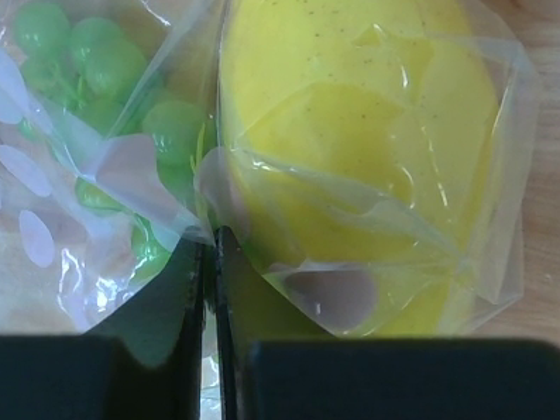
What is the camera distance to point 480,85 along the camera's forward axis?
0.448 ft

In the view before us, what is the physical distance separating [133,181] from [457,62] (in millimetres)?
95

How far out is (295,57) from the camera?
5.28 inches

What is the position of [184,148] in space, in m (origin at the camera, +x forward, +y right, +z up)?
(0.159, -0.028, 0.018)

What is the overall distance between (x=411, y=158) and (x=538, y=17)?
4.6cm

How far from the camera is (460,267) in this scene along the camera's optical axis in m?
0.16

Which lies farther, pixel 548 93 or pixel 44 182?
pixel 44 182

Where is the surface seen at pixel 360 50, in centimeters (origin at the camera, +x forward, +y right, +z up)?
(13.1, 1.9, 3.8)

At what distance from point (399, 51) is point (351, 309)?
0.223 feet

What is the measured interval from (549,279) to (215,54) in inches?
4.64

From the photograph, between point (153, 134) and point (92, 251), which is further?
point (92, 251)

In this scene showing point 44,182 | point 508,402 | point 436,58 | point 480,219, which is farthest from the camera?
point 44,182

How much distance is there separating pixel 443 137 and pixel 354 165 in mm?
23

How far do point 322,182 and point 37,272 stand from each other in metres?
0.18

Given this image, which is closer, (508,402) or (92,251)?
(508,402)

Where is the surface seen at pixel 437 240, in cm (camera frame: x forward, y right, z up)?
(14.8, 4.1, -0.8)

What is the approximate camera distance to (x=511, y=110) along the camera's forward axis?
146mm

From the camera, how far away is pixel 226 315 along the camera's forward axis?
0.09 metres

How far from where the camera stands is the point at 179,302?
9.3 cm

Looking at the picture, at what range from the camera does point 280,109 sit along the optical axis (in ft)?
0.45

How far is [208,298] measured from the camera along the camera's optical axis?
9.7cm

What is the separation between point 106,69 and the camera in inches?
6.92

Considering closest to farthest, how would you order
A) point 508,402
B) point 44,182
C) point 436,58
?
point 508,402
point 436,58
point 44,182
